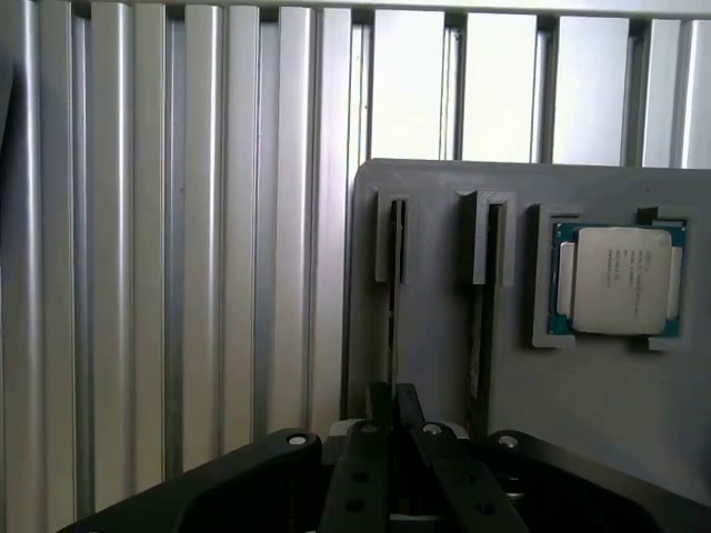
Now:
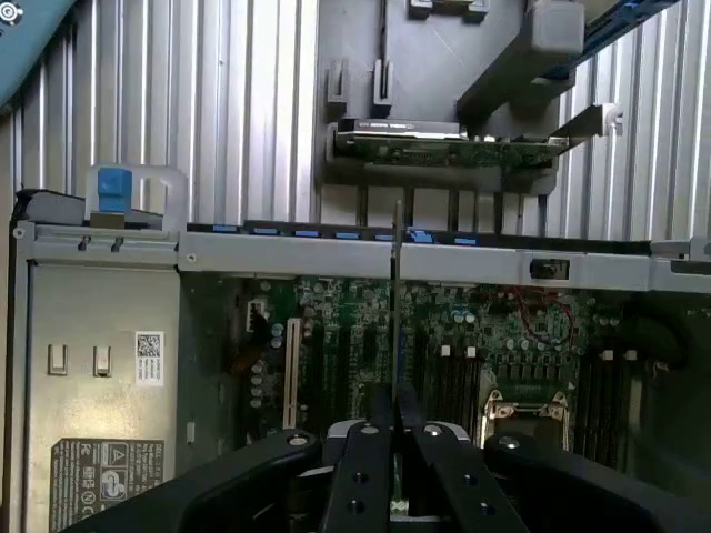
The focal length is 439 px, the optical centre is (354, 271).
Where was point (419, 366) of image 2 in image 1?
out of view
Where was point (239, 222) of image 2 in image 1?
out of view
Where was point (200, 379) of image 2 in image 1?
out of view
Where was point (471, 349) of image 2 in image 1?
out of view
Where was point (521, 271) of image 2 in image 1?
out of view
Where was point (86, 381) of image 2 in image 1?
out of view
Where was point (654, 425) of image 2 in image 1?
out of view
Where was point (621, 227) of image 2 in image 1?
out of view
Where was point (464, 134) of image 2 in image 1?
out of view
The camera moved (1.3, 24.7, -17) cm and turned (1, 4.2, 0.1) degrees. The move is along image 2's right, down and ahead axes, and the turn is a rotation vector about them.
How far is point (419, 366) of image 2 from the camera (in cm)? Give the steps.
In image 1: out of view, so can't triangulate
Depth by eye ≈ 35.8 cm
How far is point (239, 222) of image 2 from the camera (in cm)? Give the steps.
In image 1: out of view, so can't triangulate
Depth by eye ≈ 36.0 cm
